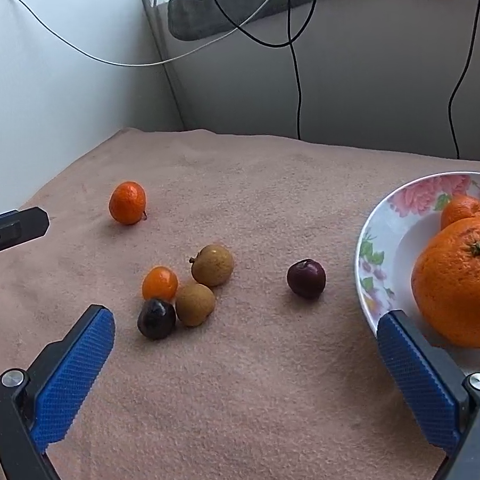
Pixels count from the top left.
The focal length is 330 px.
After a 90-degree counterclockwise rotation of the image, is the brown fruit located at (195,299) positioned below or above the dark red fruit located at (307,277)?
A) above
B) below
B
If the dark red fruit located at (307,277) were turned to face the brown fruit located at (195,299), would it be facing to the left or right in the photo?
A) left
B) right
A
Would turning the camera right reduce the error in centring the flowered plate located at (402,224)?
A) no
B) yes
B
